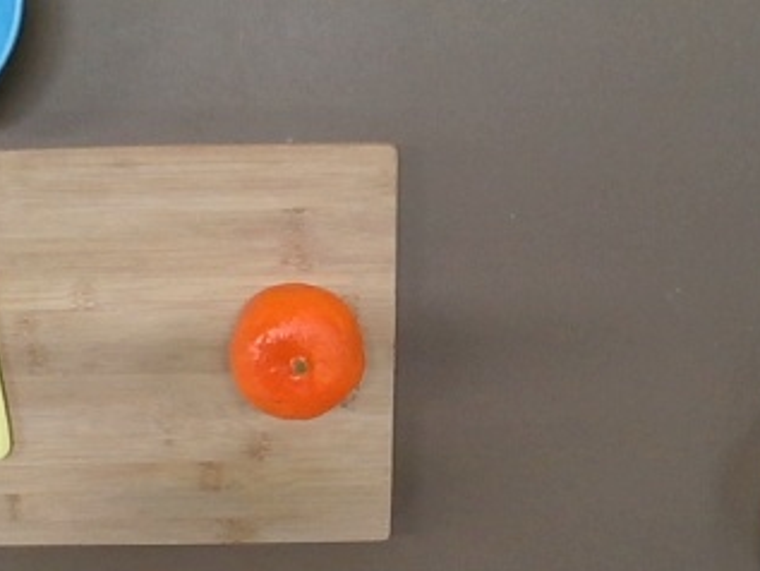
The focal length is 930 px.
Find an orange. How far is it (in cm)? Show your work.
Pixel: (293, 351)
Opposite edges: (228, 351), (363, 351)
Span in the image = 363 - 228 = 135 px
Physical span ~ 7.1 cm
Depth = focal length * physical span / span in the image = 930 * 7.1 / 135 = 48.9 cm
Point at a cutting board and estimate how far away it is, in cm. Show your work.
Pixel: (128, 255)
Opposite edges: (102, 150), (107, 543)
Span in the image = sqrt((107 - 102)**2 + (543 - 150)**2) = 393 px
Physical span ~ 23.5 cm
Depth = focal length * physical span / span in the image = 930 * 23.5 / 393 = 55.6 cm
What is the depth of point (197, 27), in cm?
50.7
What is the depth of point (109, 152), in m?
0.512
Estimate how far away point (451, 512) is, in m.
0.583
